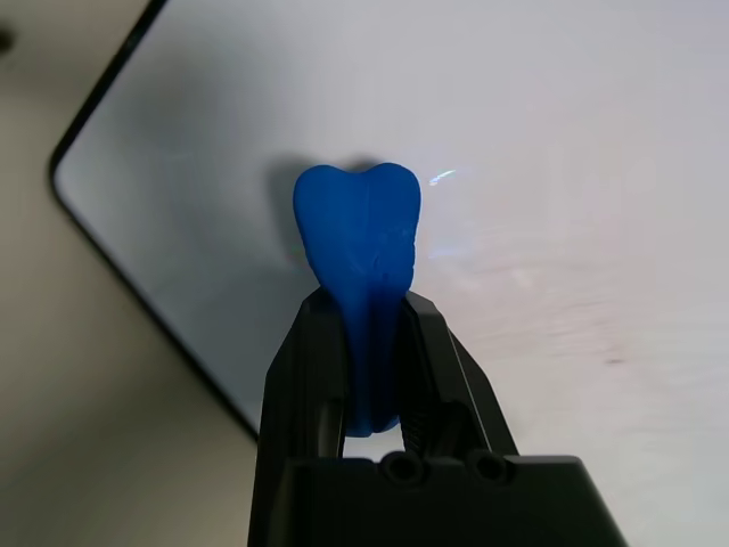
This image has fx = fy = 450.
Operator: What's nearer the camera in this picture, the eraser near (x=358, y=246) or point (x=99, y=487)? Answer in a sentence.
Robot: Weighing the eraser near (x=358, y=246) against point (x=99, y=487) for camera distance, the nearer is the eraser near (x=358, y=246).
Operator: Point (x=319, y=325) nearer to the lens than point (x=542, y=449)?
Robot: Yes
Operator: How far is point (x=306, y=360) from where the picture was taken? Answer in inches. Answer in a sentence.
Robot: Point (x=306, y=360) sits 3.5 inches from the camera.
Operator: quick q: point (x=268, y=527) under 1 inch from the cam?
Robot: No
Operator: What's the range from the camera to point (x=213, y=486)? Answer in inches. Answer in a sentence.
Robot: From where the picture was taken, point (x=213, y=486) is about 6.3 inches away.
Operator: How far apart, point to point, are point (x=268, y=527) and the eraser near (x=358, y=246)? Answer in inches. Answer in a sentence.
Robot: The straight-line distance between point (x=268, y=527) and the eraser near (x=358, y=246) is 2.7 inches.
